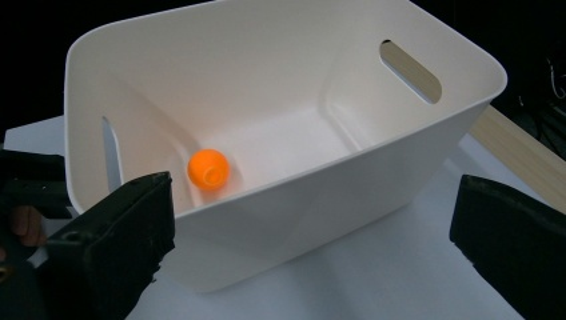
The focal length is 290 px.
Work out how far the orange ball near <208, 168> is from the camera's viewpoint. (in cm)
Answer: 28.6
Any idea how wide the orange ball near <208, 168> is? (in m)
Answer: 0.044
